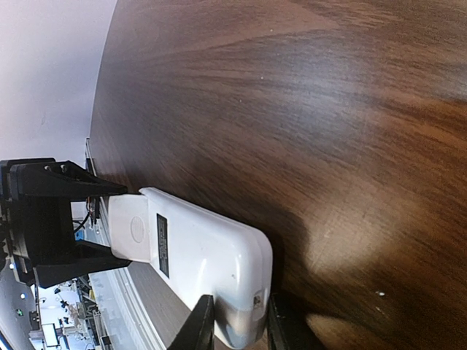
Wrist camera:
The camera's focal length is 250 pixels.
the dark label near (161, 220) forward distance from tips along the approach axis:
2 in.
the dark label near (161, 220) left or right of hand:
Left.
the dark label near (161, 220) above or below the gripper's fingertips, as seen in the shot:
Above.
